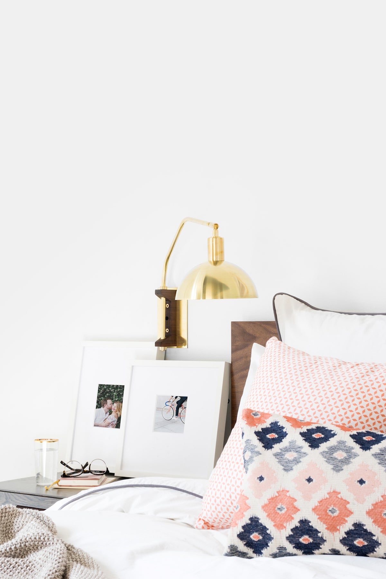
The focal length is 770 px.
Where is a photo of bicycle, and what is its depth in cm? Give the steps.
Pixel: (170, 414)
Edges: (165, 431), (176, 395)
Size in pixels = √((176 − 165)² + (431 − 395)²) = 38 px
Actual size ≈ 11.7 cm
Depth = focal length × actual size / size in pixels = 770 × 11.7 / 38 = 237.1 cm
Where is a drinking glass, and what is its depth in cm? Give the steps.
Pixel: (46, 460)
Edges: (44, 486), (47, 438)
Size in pixels = √((47 − 44)² + (486 − 438)²) = 48 px
Actual size ≈ 14.3 cm
Depth = focal length × actual size / size in pixels = 770 × 14.3 / 48 = 229.4 cm
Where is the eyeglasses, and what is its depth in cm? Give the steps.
Pixel: (81, 468)
Edges: (64, 469), (106, 466)
Size in pixels = √((106 − 64)² + (469 − 466)²) = 42 px
Actual size ≈ 13.2 cm
Depth = focal length × actual size / size in pixels = 770 × 13.2 / 42 = 242.0 cm
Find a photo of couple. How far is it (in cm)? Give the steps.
Pixel: (109, 406)
Edges: (106, 427), (111, 384)
Size in pixels = √((111 − 106)² + (427 − 384)²) = 43 px
Actual size ≈ 13.8 cm
Depth = focal length × actual size / size in pixels = 770 × 13.8 / 43 = 247.1 cm
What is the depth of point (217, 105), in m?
2.471
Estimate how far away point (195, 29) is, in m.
2.506
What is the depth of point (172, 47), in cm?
254.6
